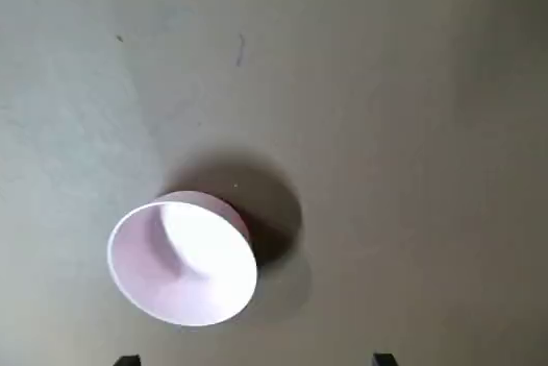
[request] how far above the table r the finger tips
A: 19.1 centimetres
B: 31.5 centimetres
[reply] A
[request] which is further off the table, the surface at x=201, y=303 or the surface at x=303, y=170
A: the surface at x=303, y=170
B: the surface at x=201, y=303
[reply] B
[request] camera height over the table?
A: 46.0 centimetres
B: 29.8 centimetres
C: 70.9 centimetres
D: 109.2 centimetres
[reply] B
